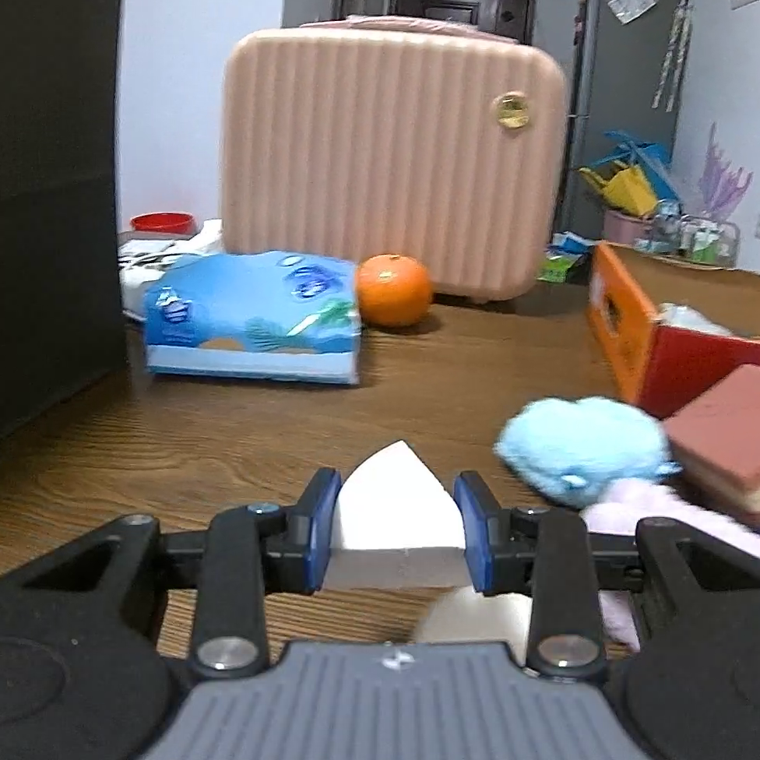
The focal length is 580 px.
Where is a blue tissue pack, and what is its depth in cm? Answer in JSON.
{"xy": [256, 318], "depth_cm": 33.8}
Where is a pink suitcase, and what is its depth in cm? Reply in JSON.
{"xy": [388, 163], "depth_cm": 47.7}
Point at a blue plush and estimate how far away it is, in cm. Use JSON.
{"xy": [583, 447], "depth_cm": 26.2}
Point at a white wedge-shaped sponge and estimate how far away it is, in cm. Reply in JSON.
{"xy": [396, 513], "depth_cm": 13.5}
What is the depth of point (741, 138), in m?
1.872
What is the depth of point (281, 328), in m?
0.339
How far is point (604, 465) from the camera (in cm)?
25.3
